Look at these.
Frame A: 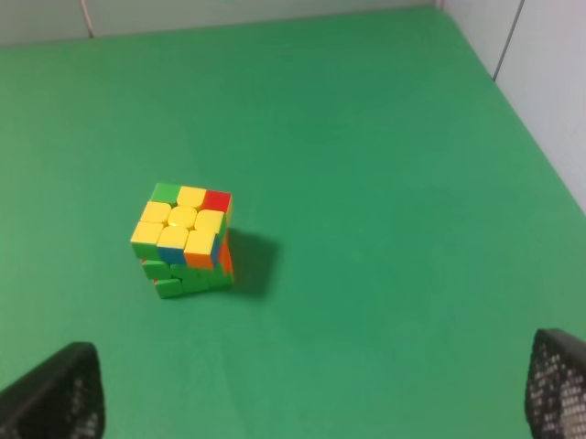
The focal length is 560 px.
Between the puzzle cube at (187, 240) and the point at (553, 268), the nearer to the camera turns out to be the puzzle cube at (187, 240).
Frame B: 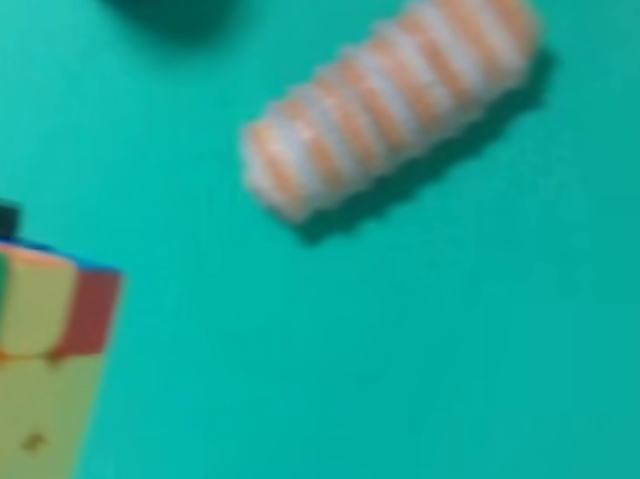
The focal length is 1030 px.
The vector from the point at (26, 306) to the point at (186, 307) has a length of 0.289 m.
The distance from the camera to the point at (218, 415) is 0.474 m.
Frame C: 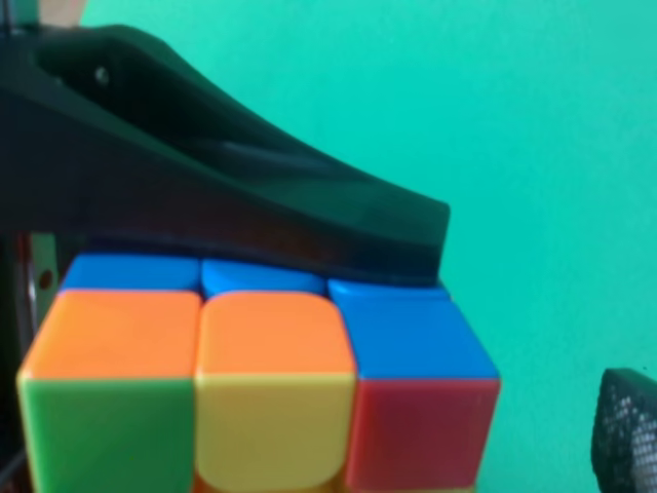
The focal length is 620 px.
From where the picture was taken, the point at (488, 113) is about 0.378 m away.
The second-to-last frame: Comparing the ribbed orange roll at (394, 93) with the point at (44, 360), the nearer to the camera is the point at (44, 360).
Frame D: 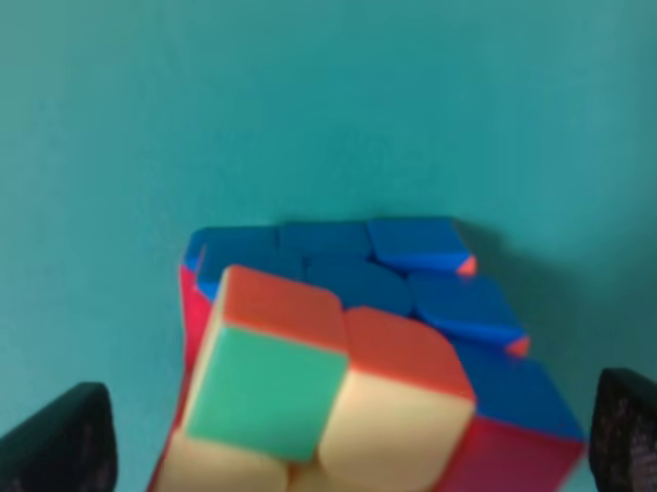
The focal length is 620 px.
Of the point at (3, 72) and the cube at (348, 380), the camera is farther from the point at (3, 72).
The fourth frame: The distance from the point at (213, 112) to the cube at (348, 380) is 0.071 m.
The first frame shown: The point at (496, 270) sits 0.437 m from the camera.
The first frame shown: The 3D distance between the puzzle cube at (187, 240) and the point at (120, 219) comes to 0.114 m.
